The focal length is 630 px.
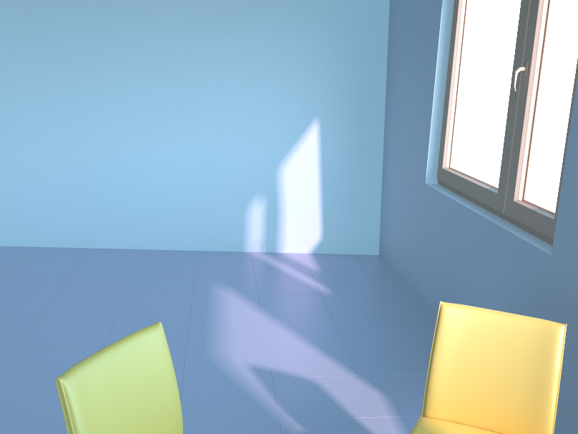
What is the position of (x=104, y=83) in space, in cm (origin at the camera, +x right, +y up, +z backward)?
(-127, 92, -443)

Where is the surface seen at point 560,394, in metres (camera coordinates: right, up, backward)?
(0.96, -0.63, -2.22)

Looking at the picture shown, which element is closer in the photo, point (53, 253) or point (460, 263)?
point (460, 263)

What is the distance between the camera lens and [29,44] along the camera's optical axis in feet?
14.3

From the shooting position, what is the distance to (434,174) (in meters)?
3.72

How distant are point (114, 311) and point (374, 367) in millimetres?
1474

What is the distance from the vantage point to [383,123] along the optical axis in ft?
15.3

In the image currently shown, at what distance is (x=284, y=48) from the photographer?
4.54m

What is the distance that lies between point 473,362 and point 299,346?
1.46 m

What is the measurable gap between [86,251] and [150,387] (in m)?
3.23

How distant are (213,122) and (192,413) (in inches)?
98.7

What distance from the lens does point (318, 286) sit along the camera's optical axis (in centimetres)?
401

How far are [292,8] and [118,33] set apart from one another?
4.01ft

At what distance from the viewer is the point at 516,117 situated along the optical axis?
2704mm

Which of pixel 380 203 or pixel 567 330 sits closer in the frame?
pixel 567 330

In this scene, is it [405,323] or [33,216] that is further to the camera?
[33,216]

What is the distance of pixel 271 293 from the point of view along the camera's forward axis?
3862 mm

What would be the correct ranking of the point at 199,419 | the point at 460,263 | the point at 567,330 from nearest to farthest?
the point at 567,330, the point at 199,419, the point at 460,263

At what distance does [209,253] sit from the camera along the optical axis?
4.64 metres

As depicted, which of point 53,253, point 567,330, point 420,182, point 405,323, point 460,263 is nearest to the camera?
point 567,330

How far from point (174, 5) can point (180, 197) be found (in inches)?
52.3

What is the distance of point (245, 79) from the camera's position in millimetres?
4531

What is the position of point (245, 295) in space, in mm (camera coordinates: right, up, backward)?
(-259, -470, -3808)
